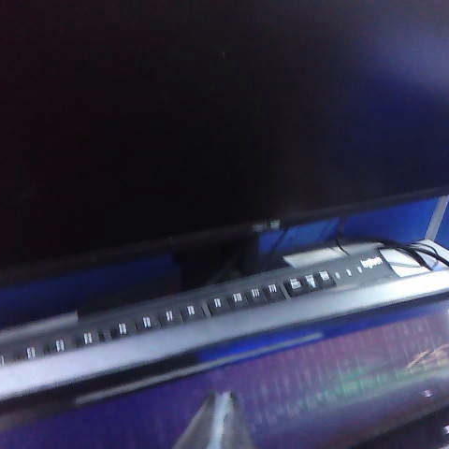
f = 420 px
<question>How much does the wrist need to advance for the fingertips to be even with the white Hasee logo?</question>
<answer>0.337 m</answer>
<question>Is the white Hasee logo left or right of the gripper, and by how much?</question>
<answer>0.128 m to the right</answer>
